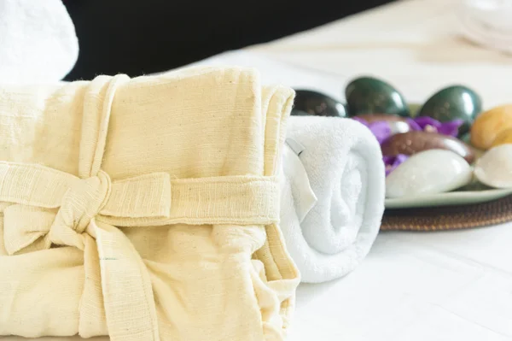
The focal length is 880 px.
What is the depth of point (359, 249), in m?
0.62
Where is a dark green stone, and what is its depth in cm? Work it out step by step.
Location: (374, 97)
Endpoints: (345, 91), (408, 107)
Size in the image = √((408 - 345)² + (107 - 91)²) = 65 px
Real size ≈ 5.9 cm
Depth = focal length × real size / size in the image = 880 × 5.9 / 65 = 79.9 cm
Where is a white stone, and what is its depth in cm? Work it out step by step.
Location: (428, 174)
Endpoints: (386, 184), (470, 166)
Size in the image = √((470 - 386)² + (184 - 166)²) = 86 px
Real size ≈ 6.6 cm
Depth = focal length × real size / size in the image = 880 × 6.6 / 86 = 67.5 cm
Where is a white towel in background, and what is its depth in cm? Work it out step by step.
Location: (330, 195)
Endpoints: (327, 280), (334, 118)
Size in the image = √((334 - 327)² + (280 - 118)²) = 162 px
Real size ≈ 10.9 cm
Depth = focal length × real size / size in the image = 880 × 10.9 / 162 = 59.2 cm
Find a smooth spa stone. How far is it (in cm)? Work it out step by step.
Location: (425, 144)
Endpoints: (383, 142), (470, 147)
Size in the image = √((470 - 383)² + (147 - 142)²) = 87 px
Real size ≈ 7.1 cm
Depth = focal length × real size / size in the image = 880 × 7.1 / 87 = 71.8 cm
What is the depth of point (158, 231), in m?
0.55
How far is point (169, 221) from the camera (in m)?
0.54
